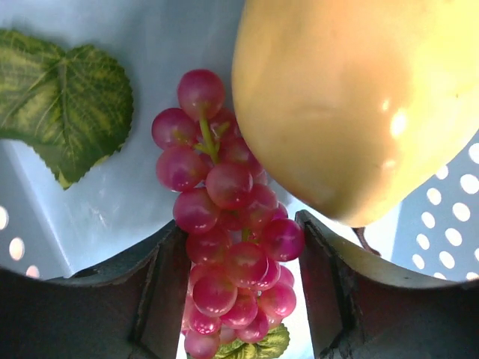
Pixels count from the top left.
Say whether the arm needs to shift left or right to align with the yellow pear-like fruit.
Right
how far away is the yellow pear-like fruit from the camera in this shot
64 millimeters
